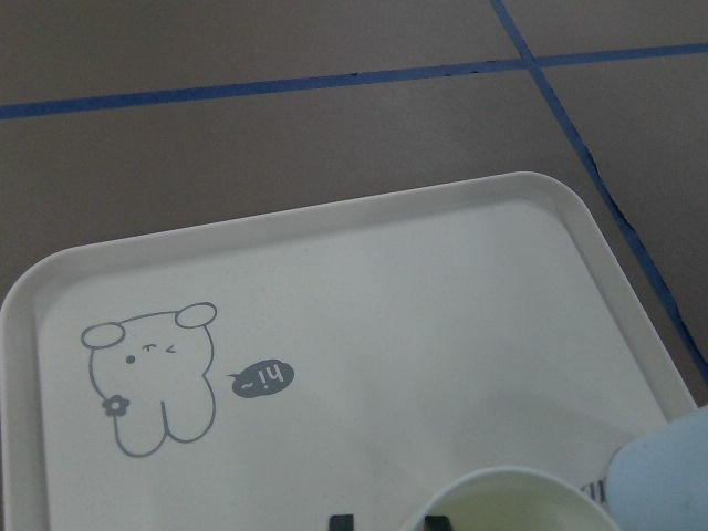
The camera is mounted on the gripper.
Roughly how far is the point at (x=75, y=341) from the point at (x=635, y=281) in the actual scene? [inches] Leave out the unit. 11.8
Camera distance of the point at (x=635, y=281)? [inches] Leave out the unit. 11.9
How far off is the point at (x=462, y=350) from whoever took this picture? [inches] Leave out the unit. 10.3
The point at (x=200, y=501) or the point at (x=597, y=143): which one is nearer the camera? point at (x=200, y=501)
